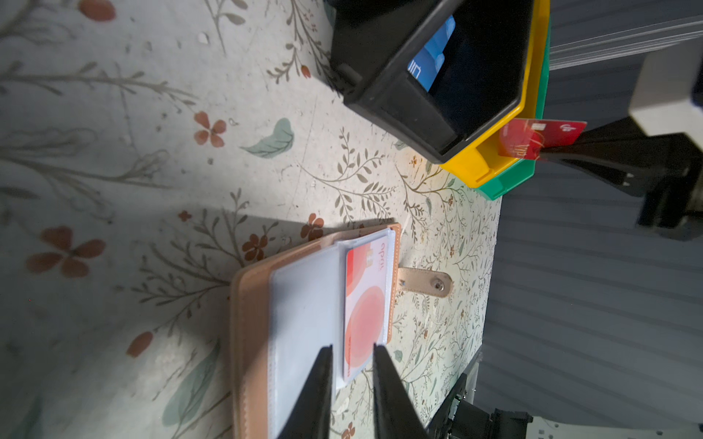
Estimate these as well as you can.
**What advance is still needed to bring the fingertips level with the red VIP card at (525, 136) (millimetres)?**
157

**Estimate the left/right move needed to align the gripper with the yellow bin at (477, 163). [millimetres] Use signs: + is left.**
-124

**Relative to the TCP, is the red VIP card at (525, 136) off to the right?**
yep

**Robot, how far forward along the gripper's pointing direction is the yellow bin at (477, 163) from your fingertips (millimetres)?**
176

